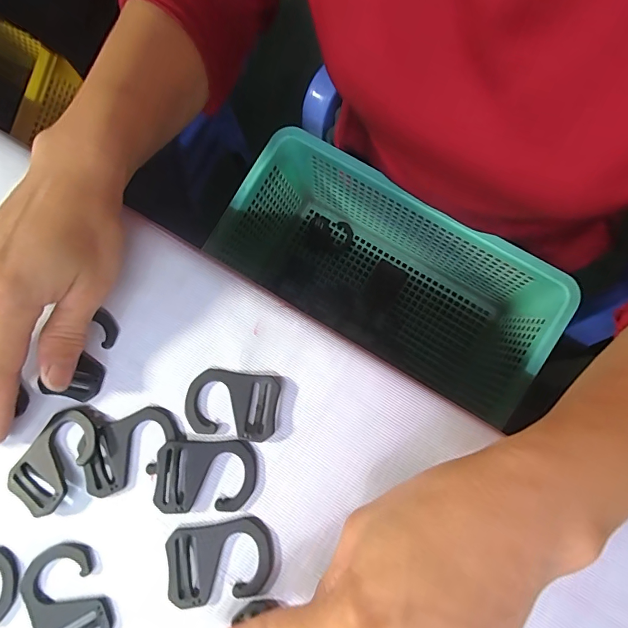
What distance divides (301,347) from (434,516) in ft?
0.362

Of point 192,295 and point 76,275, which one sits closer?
point 76,275

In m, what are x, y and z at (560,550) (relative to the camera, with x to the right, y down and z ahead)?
(0.088, 0.085, 0.143)

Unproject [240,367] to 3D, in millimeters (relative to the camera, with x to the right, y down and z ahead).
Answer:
(-41, 30, 222)

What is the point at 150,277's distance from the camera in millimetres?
238

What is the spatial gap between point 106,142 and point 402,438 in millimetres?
220

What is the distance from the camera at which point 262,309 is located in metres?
0.232

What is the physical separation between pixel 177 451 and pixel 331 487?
0.080 metres

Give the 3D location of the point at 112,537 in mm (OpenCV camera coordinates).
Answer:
(-101, 113, 201)

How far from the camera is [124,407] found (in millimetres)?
219

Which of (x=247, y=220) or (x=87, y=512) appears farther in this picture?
(x=247, y=220)

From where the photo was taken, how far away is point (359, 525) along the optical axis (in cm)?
16.3

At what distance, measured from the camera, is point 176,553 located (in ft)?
0.640

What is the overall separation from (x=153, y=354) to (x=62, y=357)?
0.044 metres

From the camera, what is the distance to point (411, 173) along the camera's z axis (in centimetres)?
30.2

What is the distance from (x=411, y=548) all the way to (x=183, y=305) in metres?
0.169

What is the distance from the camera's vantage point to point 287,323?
230 millimetres

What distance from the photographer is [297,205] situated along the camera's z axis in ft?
1.496

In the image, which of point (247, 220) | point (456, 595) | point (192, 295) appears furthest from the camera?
point (247, 220)

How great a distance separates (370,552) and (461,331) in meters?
0.323

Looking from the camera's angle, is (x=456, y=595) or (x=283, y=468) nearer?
(x=456, y=595)

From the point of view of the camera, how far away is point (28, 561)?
19.7 centimetres

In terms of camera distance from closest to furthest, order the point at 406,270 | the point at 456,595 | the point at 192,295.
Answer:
the point at 456,595 → the point at 192,295 → the point at 406,270
